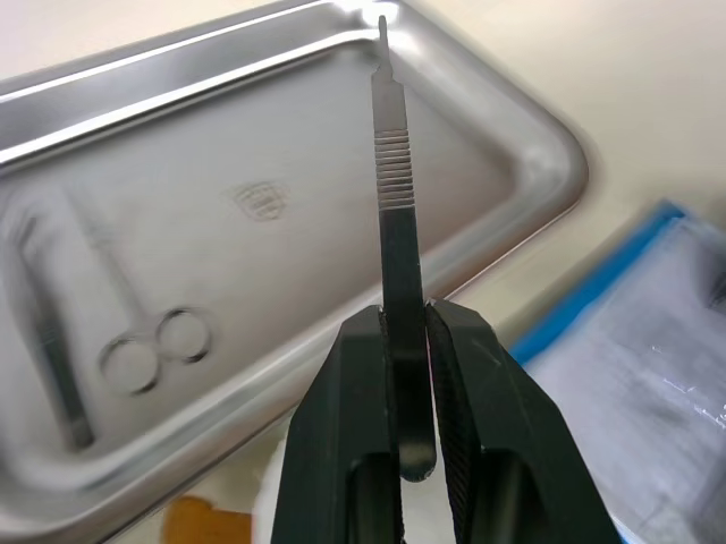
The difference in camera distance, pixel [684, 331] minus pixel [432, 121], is -6.9cm.
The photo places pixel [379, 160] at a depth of 11.4cm.
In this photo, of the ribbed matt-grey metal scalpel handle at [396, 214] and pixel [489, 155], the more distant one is pixel [489, 155].
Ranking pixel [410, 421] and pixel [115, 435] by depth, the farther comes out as pixel [115, 435].
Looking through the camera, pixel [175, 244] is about 21.1cm away.
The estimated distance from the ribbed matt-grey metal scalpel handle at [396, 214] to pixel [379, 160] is 1.8cm.
